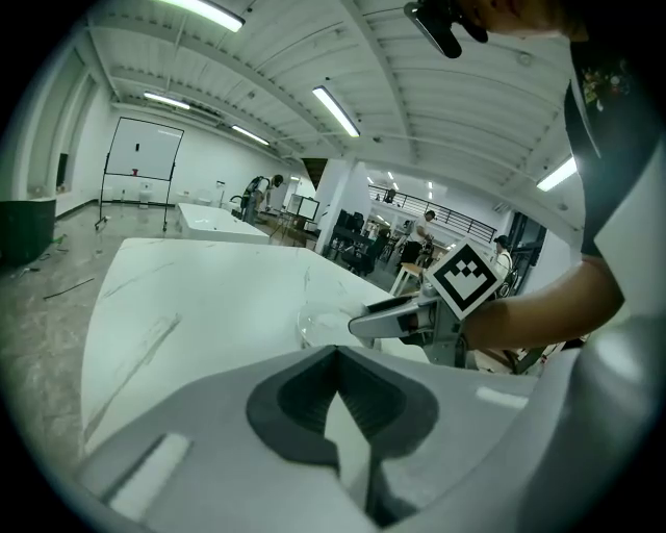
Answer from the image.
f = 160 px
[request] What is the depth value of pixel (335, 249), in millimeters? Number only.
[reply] 3743
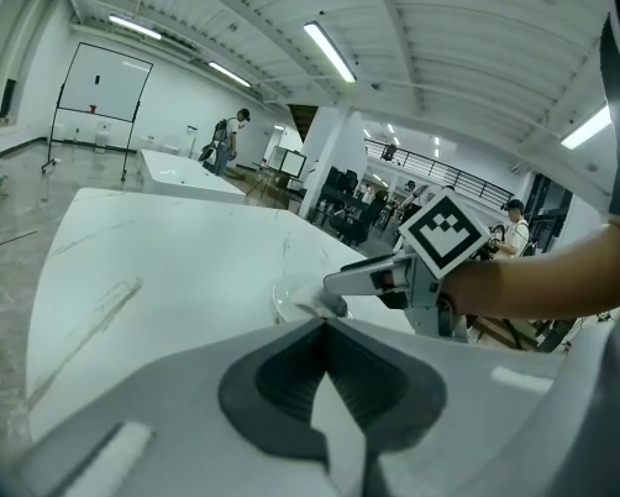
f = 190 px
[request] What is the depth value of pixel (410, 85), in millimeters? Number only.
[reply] 1746
